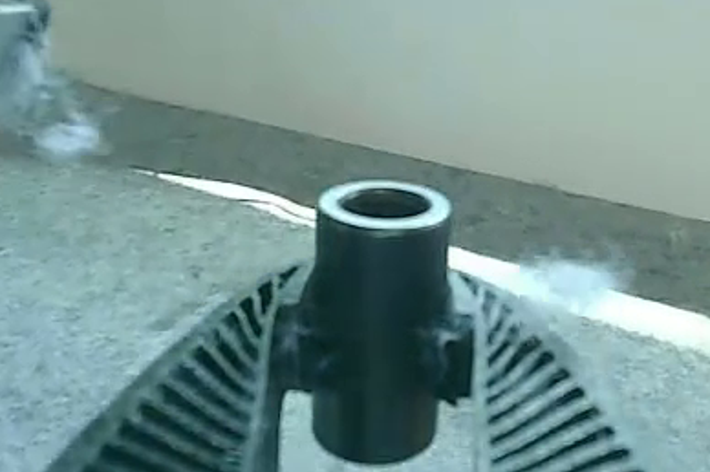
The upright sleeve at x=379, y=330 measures 2.3 cm across.
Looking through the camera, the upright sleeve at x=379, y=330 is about 10.2 cm away.
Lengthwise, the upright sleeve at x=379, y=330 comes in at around 3.7 cm.
